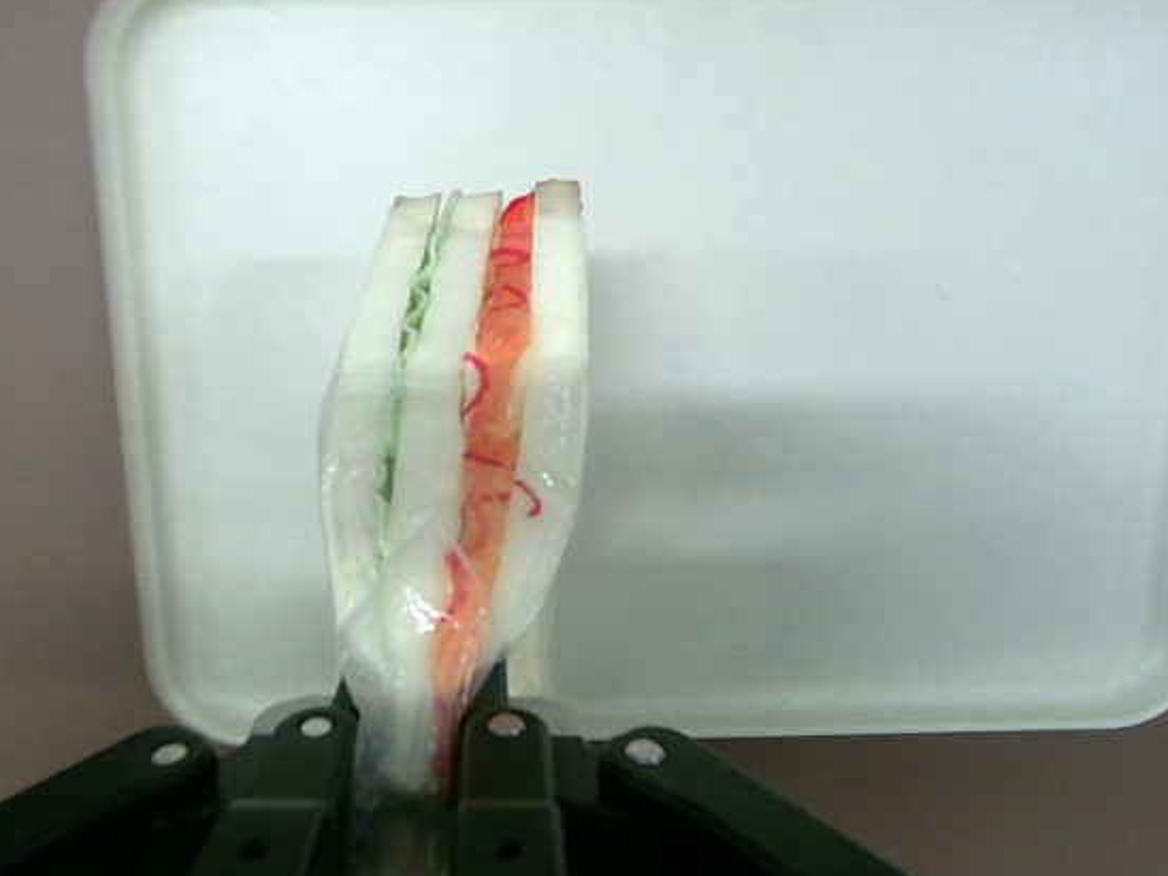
How much jaw opening does the triangular white-bread sandwich require?
[1] 94 mm [2] 50 mm [3] 26 mm
Answer: 2
